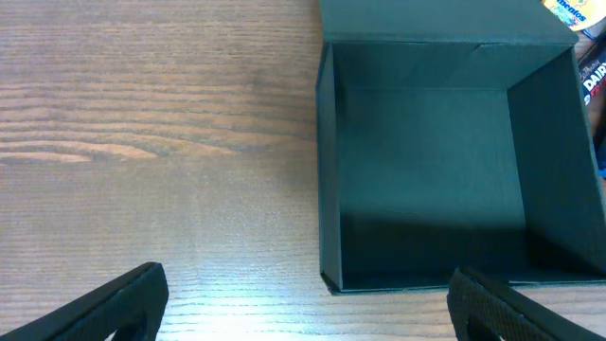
What's the camera depth reading for the lid located at (518,22), in cm?
About 25.1 cm.
How far the fingers are from the yellow packet located at (578,20), in cm?
About 37.9 cm.
what in-plane offset gets the end effector aligned with the lid located at (518,22) in the wrist cam view
Measure in cm.
Right by 17.6 cm / up by 7.2 cm.
